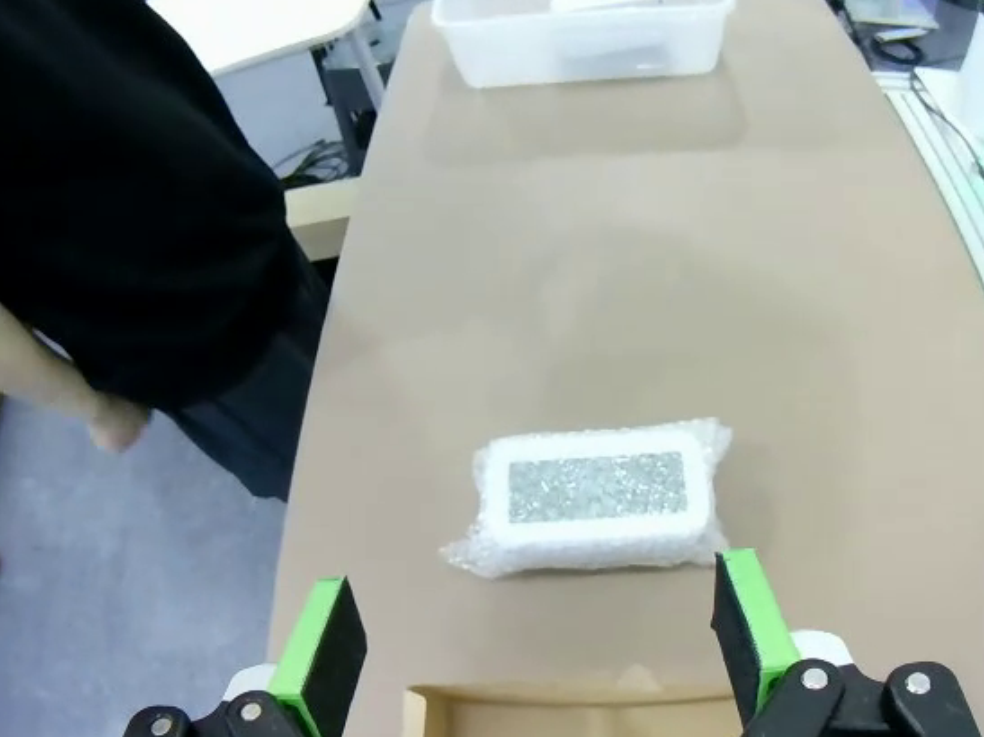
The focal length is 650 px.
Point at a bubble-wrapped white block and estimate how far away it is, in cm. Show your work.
Position in the image: (587, 500)
Opposite edges: (583, 432), (592, 569)
Size in the image = √((592 − 583)² + (569 − 432)²) = 137 px
Real size ≈ 8.7 cm
Distance = focal length × real size / size in the image = 650 × 8.7 / 137 = 41.3 cm
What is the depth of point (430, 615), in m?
0.427
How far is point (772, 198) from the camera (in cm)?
56.4
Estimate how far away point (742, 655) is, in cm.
11.8
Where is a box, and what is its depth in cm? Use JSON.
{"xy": [524, 20], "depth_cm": 59.6}
